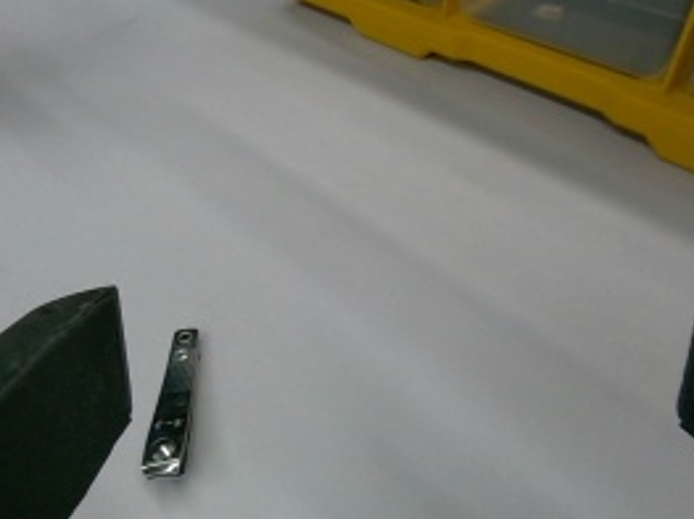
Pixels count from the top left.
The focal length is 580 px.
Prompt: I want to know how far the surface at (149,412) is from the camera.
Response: 19.0 centimeters

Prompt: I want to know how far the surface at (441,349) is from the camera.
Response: 19.7 centimeters

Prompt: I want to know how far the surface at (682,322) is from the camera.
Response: 19.5 centimeters

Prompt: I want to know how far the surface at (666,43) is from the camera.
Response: 24.0 centimeters

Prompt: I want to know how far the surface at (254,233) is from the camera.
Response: 24.4 centimeters

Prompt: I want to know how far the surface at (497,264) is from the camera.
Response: 22.0 centimeters

